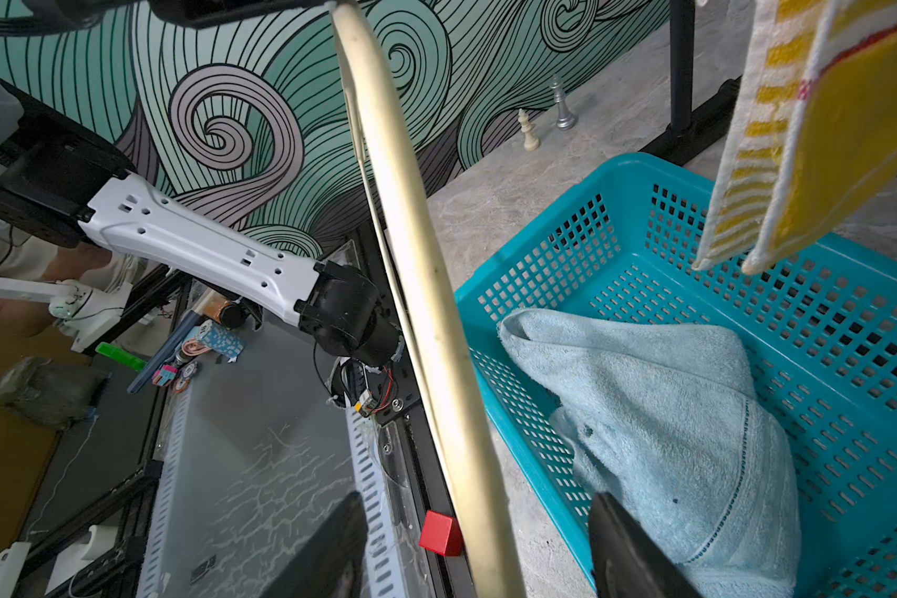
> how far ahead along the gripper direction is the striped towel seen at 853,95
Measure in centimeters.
It's 8.5 centimeters.
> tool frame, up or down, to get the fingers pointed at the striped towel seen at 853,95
Move the gripper up.
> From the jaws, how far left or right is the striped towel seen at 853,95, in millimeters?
It comes to 136 millimeters to the right.
